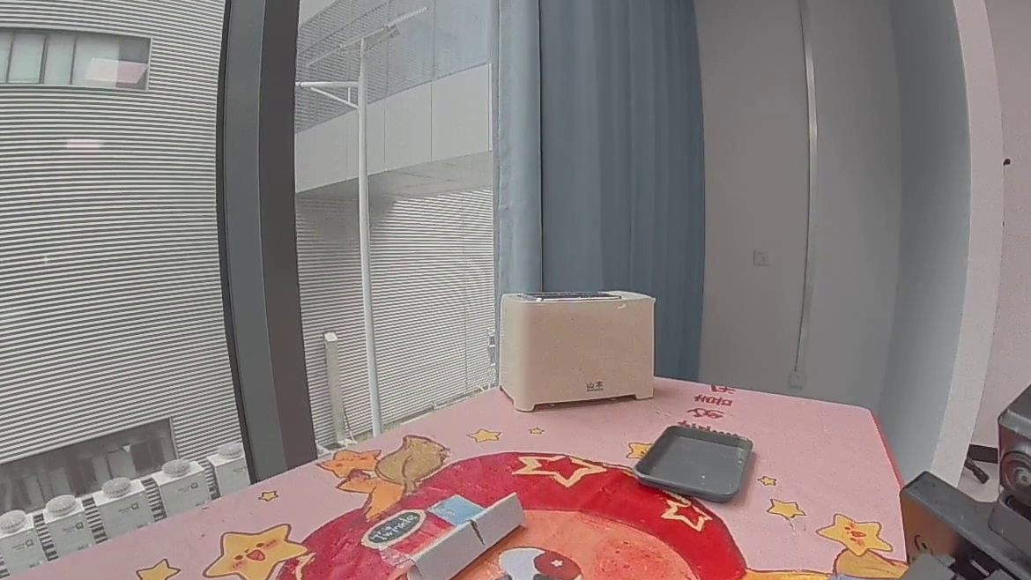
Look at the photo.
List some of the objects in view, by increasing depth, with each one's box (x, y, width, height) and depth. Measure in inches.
dark gray tray: [635, 424, 118, 78], 18.7 in
white air conditioner unit: [94, 477, 59, 62], 24.9 in
beige toaster: [498, 291, 156, 120], 25.8 in
white air conditioner unit: [152, 458, 60, 59], 28.5 in
white air conditioner unit: [205, 443, 46, 55], 31.4 in
street lamp: [296, 7, 130, 429], 36.0 in

